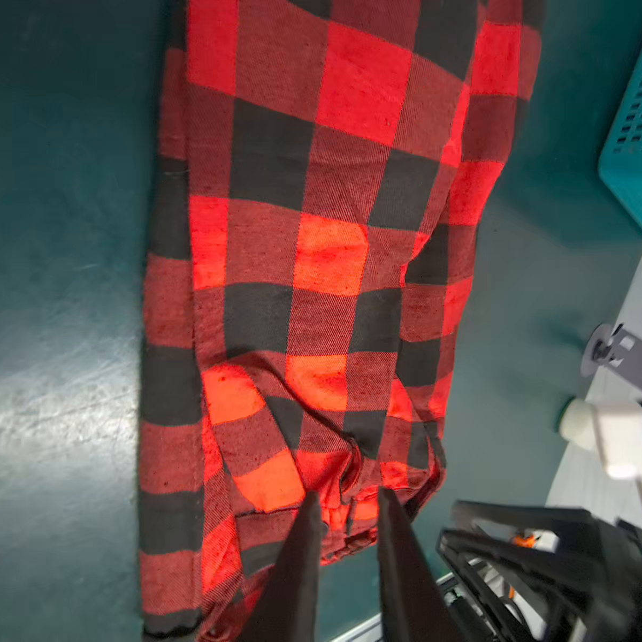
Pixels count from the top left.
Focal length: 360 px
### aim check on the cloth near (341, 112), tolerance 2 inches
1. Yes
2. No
2

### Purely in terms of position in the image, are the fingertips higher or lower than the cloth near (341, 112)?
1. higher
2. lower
2

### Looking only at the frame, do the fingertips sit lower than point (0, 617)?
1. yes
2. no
2

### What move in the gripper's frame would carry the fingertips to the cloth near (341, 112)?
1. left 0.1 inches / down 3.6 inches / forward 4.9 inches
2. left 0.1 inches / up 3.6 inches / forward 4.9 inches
2

